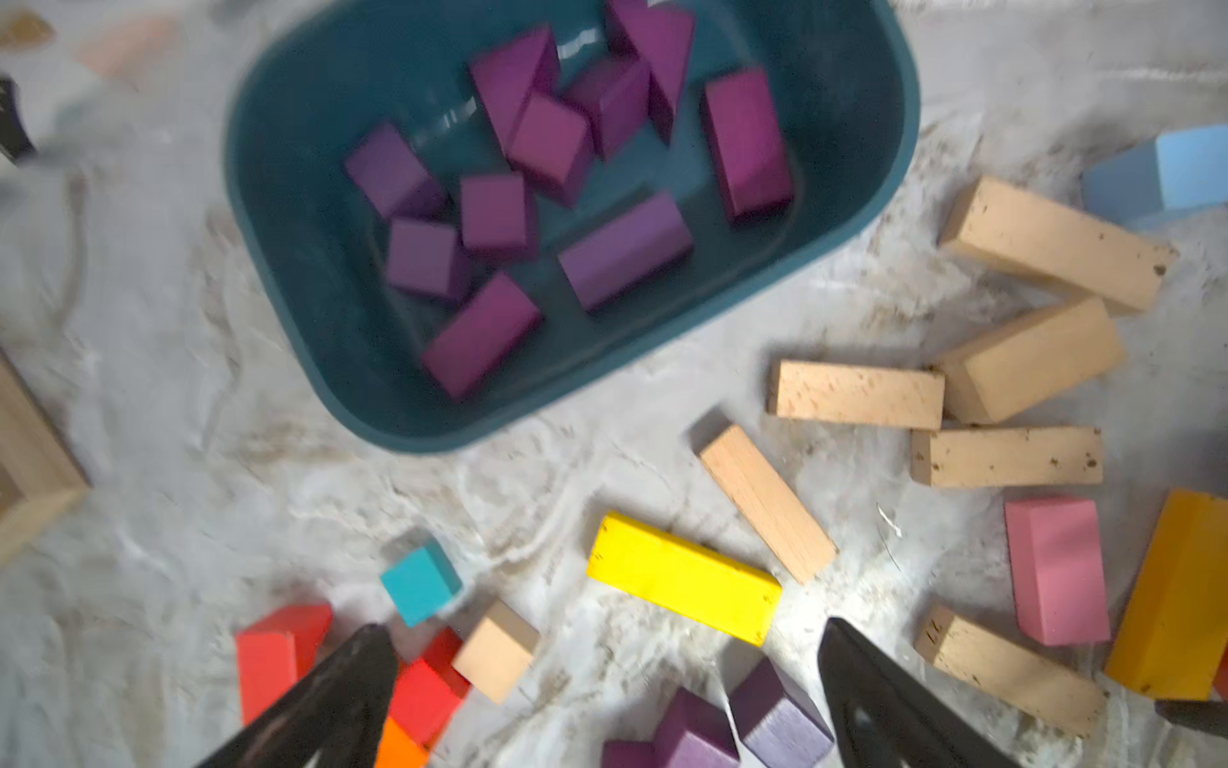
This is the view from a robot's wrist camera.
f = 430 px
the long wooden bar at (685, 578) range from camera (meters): 0.210
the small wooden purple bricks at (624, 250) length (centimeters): 6.0
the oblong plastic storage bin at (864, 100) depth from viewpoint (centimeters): 17.4
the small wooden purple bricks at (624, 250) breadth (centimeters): 2.8
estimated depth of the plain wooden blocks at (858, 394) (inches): 8.1
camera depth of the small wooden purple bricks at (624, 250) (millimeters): 204
